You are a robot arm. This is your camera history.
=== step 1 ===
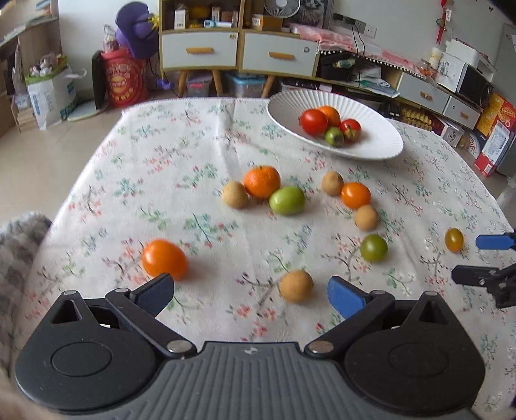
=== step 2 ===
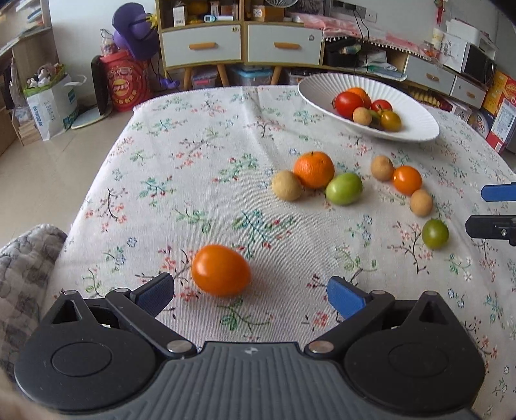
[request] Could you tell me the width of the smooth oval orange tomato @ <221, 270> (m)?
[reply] 0.039 m
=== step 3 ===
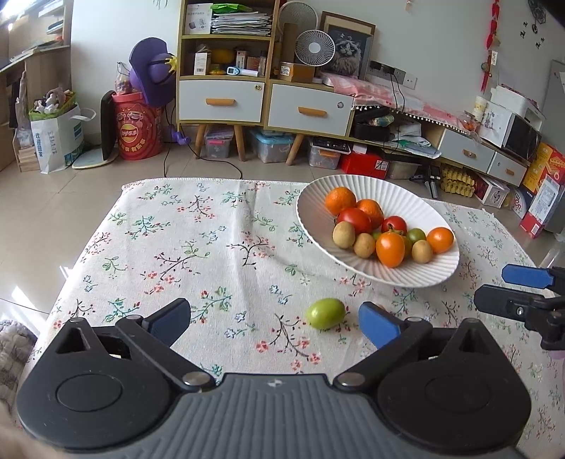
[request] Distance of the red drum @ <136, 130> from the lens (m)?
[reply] 1.044 m
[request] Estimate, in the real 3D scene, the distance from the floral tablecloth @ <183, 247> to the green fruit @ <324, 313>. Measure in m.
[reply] 0.168 m
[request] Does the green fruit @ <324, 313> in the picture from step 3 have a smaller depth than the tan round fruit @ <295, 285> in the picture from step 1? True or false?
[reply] False
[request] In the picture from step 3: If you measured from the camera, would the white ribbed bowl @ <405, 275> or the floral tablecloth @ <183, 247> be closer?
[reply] The white ribbed bowl
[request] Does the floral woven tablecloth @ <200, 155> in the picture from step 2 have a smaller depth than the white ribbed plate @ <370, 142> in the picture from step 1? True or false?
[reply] True
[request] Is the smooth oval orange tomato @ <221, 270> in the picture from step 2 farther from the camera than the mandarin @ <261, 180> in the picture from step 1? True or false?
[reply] False
